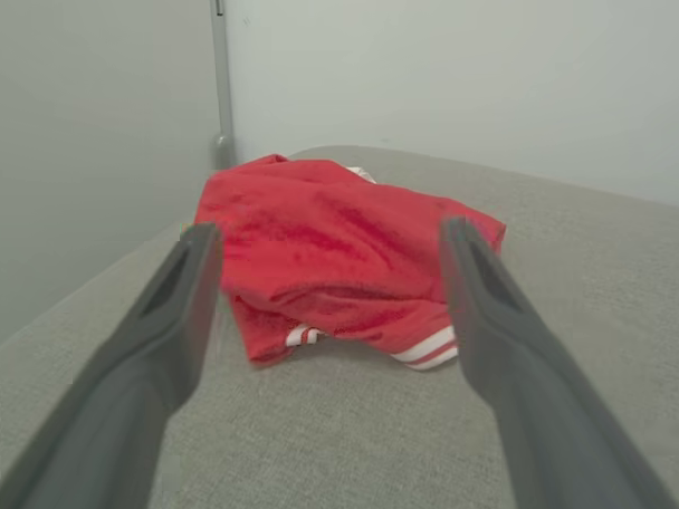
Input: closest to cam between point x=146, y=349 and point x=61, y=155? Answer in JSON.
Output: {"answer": "point x=146, y=349"}
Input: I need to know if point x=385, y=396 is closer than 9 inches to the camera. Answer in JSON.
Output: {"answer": false}
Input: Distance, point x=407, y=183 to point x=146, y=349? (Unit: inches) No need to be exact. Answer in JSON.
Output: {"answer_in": 17}
